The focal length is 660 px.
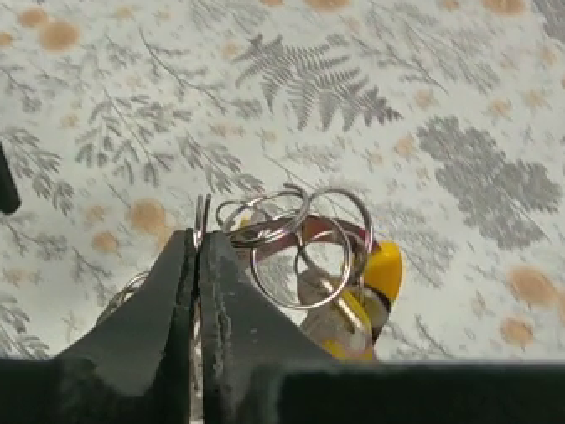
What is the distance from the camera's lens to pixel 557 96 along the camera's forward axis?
590 mm

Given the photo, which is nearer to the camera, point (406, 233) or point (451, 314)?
point (451, 314)

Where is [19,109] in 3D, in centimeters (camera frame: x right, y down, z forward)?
(-22.8, -8.8, 54.3)

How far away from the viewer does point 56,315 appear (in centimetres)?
45.0

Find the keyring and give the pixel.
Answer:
[312,242]

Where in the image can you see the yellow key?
(376,268)

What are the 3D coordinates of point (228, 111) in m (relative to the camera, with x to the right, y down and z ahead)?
(-0.046, -0.086, 0.557)

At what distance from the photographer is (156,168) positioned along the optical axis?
52.1cm

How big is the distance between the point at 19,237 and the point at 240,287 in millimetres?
418

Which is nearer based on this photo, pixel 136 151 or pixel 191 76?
pixel 136 151

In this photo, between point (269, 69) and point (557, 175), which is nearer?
point (557, 175)

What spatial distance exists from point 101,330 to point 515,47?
1.989 ft

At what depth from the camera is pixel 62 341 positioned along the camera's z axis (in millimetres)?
441

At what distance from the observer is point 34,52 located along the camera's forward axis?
57.9 centimetres

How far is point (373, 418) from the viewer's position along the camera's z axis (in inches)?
1.34

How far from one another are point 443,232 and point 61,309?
0.28 metres

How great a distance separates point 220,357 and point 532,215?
1.590 feet

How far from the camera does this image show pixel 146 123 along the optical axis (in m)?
0.54

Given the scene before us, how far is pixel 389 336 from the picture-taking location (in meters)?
0.46
